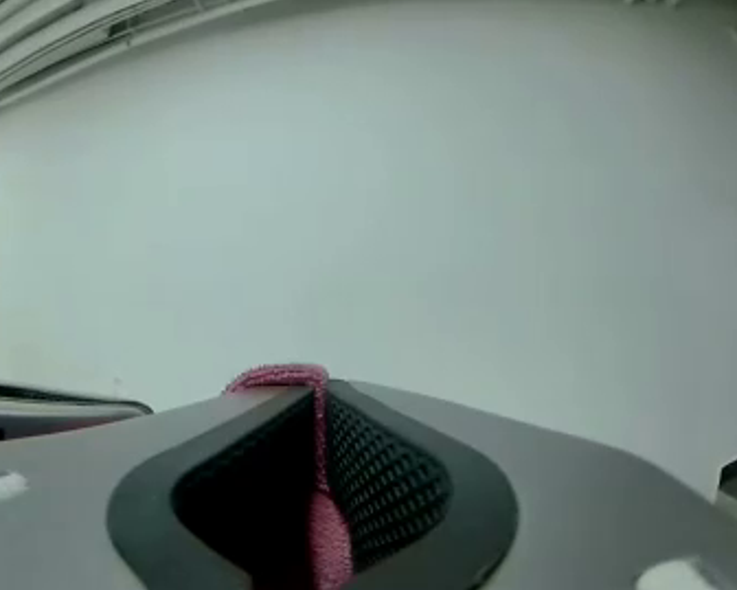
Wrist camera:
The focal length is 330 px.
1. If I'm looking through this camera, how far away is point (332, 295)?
It's roughly 111.2cm from the lens.
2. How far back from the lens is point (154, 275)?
That's 115.3cm.
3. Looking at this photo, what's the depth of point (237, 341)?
It's 112.1cm away.
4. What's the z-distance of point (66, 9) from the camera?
I'd estimate 87.0cm.
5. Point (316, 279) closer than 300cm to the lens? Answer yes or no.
Yes.
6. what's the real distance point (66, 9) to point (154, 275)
I'd say 157.3cm.
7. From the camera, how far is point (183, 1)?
108.5cm, roughly.
